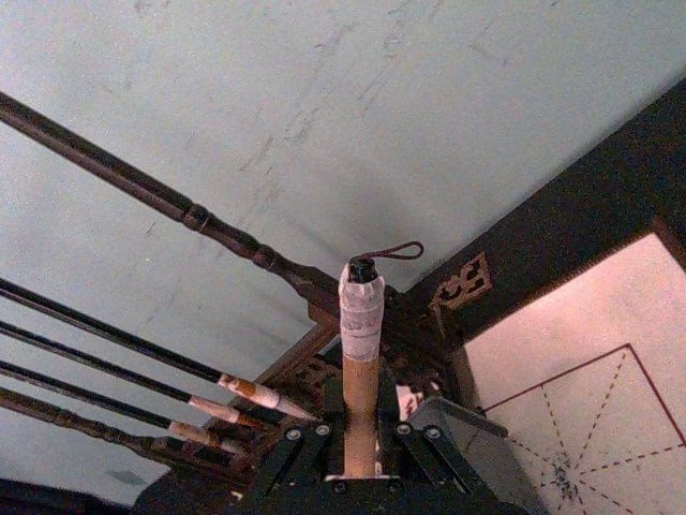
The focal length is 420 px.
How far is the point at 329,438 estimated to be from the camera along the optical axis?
143mm

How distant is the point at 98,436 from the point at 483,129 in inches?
15.32

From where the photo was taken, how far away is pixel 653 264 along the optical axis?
21.7 centimetres

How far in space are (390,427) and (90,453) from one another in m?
0.760

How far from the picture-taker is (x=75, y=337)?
0.480m

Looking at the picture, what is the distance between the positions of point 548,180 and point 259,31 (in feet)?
0.756

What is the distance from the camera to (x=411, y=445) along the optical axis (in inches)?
5.45

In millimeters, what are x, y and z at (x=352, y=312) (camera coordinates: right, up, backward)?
(4, -17, -132)

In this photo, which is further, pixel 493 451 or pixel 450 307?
pixel 450 307

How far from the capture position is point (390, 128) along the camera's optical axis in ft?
0.970

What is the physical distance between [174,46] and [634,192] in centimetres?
29.5

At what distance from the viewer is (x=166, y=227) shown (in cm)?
36.4

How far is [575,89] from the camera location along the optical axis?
27.3cm

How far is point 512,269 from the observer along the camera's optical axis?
30.1 centimetres

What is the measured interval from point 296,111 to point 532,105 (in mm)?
159

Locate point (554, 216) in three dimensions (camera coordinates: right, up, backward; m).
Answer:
(0.149, 0.029, -0.292)

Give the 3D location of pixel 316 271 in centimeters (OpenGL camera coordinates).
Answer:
(-1.4, -0.8, -24.2)

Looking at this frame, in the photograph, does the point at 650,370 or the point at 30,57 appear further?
the point at 30,57

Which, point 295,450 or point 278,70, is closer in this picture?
point 295,450

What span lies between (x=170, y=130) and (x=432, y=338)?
235mm

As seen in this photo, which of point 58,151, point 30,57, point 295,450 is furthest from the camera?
point 30,57

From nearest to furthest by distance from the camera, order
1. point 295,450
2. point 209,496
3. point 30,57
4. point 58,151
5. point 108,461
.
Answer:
1. point 295,450
2. point 58,151
3. point 30,57
4. point 209,496
5. point 108,461

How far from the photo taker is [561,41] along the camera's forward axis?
25.4 cm
